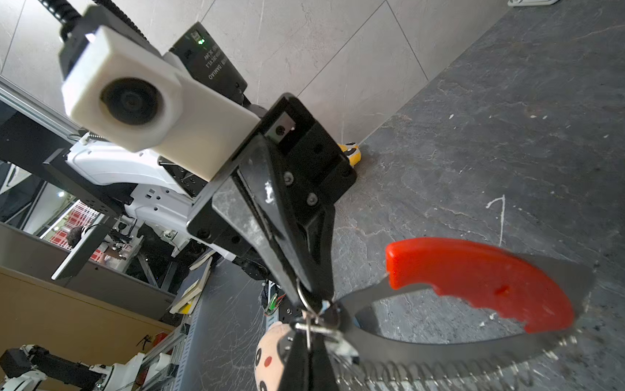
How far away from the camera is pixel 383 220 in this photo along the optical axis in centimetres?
44.8

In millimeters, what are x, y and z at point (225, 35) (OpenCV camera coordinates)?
(-198, -338, 567)

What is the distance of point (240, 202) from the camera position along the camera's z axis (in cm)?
12.5

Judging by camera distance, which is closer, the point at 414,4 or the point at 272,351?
the point at 272,351

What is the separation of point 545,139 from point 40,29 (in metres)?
0.951

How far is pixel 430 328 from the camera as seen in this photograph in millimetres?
298

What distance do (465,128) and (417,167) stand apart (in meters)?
0.096

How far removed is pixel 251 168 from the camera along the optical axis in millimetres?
127

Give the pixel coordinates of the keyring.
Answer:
(449, 349)

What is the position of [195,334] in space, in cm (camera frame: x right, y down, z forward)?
(-33.9, 37.9, 69.8)

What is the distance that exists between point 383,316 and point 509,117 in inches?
13.45

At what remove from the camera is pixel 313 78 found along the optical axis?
2.070ft

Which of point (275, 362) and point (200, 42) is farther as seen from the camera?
point (275, 362)

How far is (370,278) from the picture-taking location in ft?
1.305

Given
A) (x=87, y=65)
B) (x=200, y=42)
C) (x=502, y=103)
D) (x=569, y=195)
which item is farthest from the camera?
(x=502, y=103)

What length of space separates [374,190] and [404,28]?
379 mm

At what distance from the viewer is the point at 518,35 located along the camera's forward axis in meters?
0.465

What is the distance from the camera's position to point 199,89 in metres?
0.119
